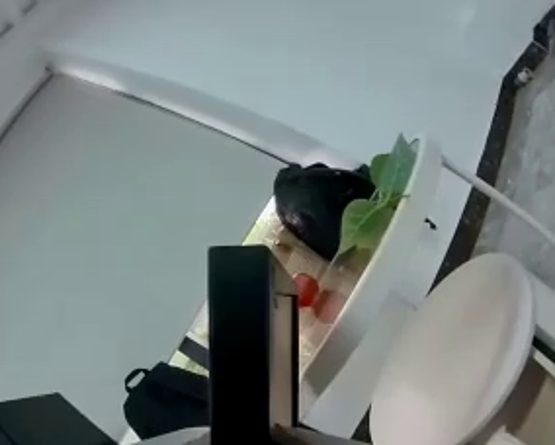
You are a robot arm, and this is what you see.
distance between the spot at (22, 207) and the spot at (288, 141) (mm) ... 1433
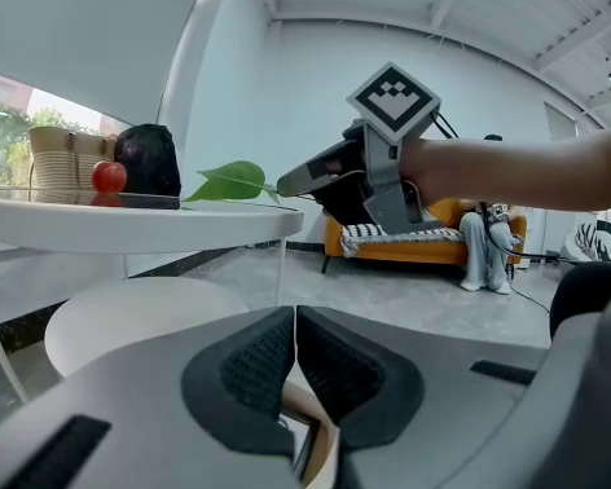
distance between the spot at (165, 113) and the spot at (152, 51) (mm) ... 373
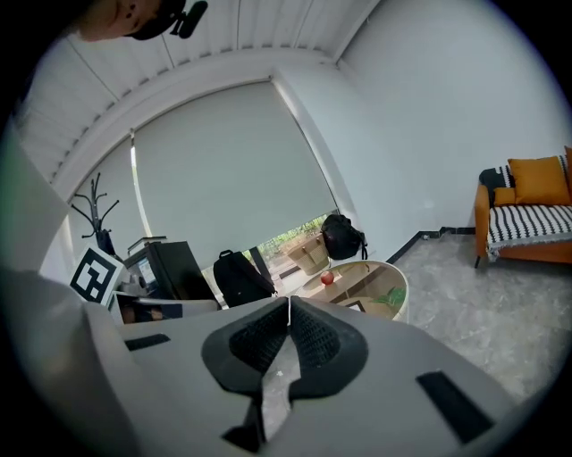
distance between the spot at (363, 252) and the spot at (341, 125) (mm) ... 1245
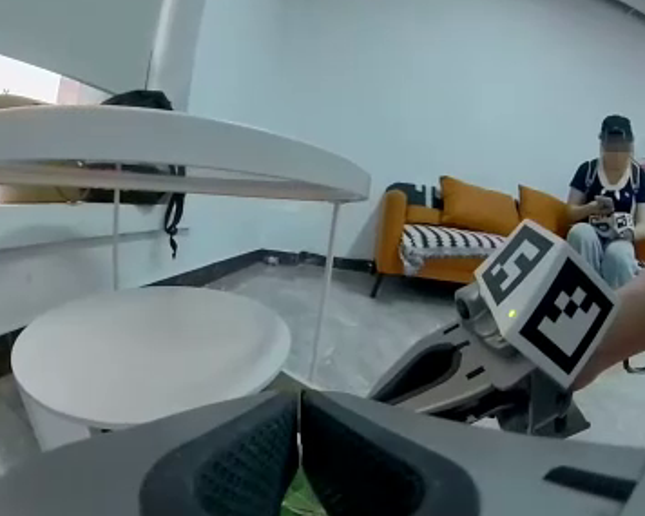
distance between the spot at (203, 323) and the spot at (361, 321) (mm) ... 738
